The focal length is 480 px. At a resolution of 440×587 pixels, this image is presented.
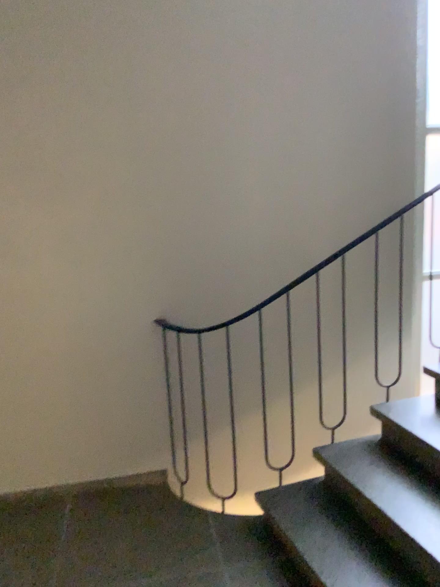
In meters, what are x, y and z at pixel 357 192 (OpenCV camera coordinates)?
(0.74, -0.51, 2.60)

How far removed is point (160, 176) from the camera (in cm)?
238

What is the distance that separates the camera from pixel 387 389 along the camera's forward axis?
2516 mm

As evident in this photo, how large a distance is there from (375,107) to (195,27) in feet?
3.33

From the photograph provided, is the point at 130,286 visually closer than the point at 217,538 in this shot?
No

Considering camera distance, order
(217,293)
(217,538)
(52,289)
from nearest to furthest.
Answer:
(217,538), (52,289), (217,293)

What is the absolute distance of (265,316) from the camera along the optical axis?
2.60 m

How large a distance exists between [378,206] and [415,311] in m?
0.60

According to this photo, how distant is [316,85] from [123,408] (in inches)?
76.2

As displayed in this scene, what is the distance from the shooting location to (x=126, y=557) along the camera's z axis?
81.2 inches

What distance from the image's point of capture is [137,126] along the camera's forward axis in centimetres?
232

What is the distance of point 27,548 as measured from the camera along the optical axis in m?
2.11

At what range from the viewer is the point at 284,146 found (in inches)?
97.6

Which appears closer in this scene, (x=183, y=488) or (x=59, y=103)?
(x=59, y=103)

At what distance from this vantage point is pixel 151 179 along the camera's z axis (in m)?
2.38

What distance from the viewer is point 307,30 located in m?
2.41

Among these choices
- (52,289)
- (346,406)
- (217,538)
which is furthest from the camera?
(346,406)

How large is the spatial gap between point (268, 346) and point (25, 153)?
1547mm

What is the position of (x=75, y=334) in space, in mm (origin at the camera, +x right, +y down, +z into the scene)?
(-717, 238, 2420)

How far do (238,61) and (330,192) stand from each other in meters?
0.80

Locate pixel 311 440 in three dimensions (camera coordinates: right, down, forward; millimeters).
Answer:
(534, 883, 2793)

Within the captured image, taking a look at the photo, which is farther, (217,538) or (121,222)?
(121,222)

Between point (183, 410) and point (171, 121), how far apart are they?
1486 mm
